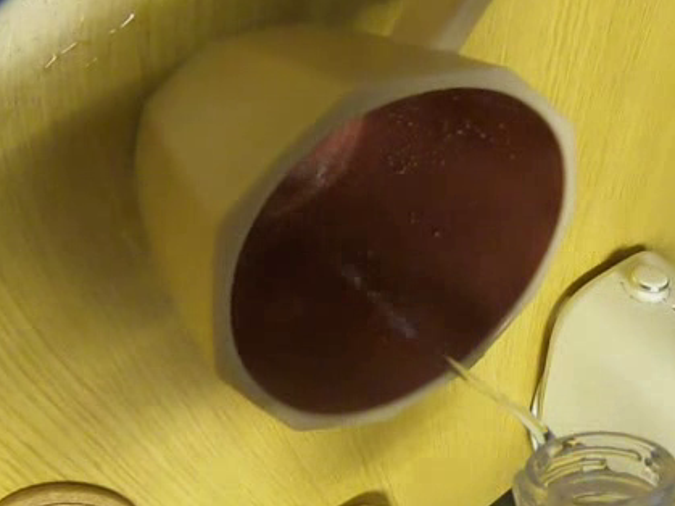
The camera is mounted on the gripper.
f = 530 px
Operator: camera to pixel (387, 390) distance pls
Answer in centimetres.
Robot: The depth is 10.7 cm.
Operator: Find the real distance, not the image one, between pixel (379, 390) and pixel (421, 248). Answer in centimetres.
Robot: They're about 4.4 cm apart.
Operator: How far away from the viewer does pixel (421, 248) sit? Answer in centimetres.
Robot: Estimated at 13.3 cm.
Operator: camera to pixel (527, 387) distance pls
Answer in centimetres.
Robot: Estimated at 42.3 cm.
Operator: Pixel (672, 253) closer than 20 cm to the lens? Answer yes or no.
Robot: No.
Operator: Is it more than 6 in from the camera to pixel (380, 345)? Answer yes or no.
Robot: No.
